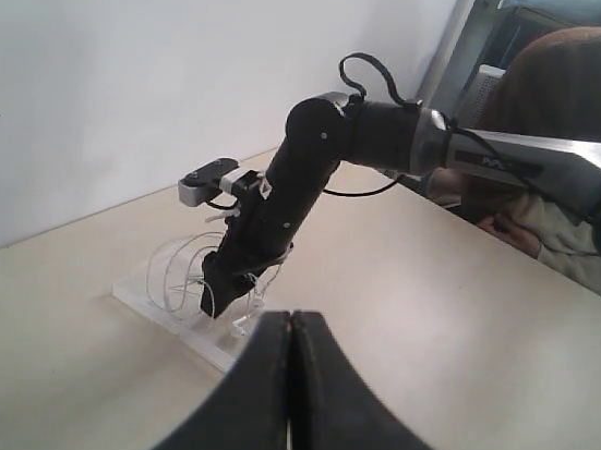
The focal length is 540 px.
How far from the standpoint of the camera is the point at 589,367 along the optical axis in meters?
0.71

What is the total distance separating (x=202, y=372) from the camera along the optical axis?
54.7cm

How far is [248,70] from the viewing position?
2.610ft

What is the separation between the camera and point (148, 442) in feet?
1.55

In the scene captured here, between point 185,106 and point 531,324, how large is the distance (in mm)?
564

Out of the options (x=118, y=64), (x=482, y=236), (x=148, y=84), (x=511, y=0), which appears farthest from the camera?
(x=511, y=0)

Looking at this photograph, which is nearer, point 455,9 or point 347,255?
point 347,255

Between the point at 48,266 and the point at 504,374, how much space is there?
0.55 metres

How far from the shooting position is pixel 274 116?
92.6cm

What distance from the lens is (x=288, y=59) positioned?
867 mm

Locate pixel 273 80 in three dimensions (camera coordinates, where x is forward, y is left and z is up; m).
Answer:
(0.865, 0.044, 0.236)

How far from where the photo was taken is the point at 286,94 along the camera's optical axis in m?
0.92

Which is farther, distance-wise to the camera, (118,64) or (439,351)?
(439,351)

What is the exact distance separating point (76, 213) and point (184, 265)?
6.10 inches

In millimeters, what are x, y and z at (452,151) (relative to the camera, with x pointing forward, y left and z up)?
(433, -122, 59)

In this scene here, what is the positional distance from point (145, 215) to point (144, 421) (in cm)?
31.6

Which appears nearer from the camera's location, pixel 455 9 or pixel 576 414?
pixel 576 414

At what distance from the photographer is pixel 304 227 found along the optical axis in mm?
807

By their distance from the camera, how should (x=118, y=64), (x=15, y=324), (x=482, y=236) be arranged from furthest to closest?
(x=482, y=236) > (x=118, y=64) > (x=15, y=324)

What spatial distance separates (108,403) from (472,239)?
0.64 m

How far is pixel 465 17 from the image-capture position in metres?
1.31

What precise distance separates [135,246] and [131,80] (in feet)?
0.67

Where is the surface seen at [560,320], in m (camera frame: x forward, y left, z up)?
(0.782, -0.369, -0.136)
